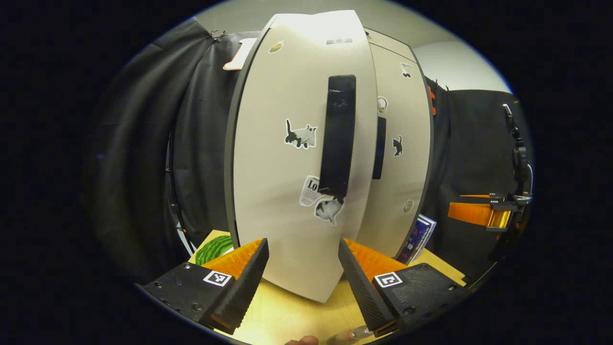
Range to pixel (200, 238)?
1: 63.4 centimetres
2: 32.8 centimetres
1
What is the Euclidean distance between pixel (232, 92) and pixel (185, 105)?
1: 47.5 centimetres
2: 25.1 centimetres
2
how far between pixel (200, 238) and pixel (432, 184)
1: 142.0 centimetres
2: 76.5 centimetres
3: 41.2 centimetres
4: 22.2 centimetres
1
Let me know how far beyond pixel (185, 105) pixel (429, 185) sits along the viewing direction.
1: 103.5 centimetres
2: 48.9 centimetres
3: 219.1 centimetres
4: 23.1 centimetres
4
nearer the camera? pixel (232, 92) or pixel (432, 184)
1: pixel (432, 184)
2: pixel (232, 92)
2
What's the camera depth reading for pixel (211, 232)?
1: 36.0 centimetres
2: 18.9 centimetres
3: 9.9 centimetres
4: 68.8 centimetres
4
